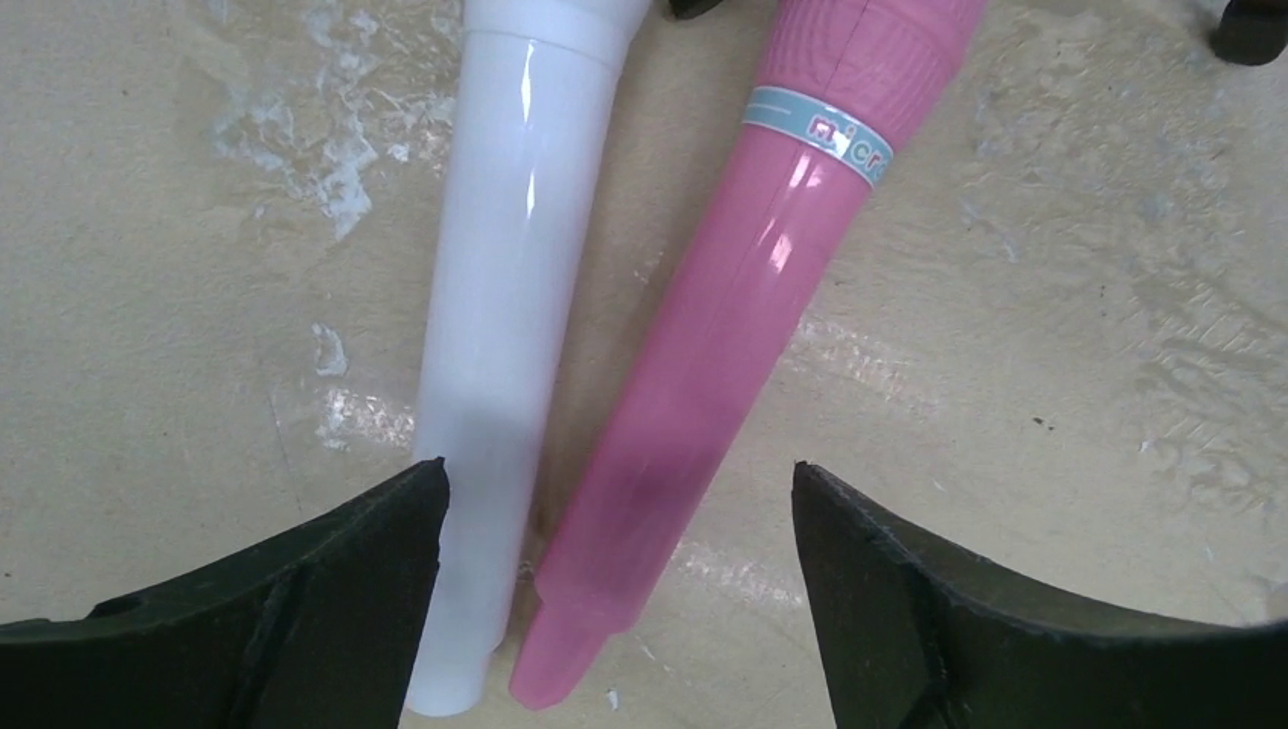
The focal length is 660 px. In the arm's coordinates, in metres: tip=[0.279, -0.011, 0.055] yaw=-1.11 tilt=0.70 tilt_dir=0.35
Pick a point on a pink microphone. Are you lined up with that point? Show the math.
Pink microphone: pixel (860, 61)
Spot straight below the gripper: (615, 458)
Error right in the image ≈ 0.051 m
Error up in the image ≈ 0.091 m
Image right, in the arm's axes = (cos(yaw), sin(yaw)) = (cos(-1.11), sin(-1.11)) = (0.445, -0.896)
Image up, in the arm's axes = (-sin(yaw), cos(yaw)) = (0.896, 0.445)
Move = error right * image right + error up * image up = 0.051 * (0.445, -0.896) + 0.091 * (0.896, 0.445) = (0.104, -0.005) m
New position = tip + move = (0.279, -0.011) + (0.104, -0.005) = (0.383, -0.016) m
Length of the move = sqrt(0.104^2 + (-0.005)^2) = 0.104 m
Lined up (within 0.02 m)? 0.104 >= 0.02, so no
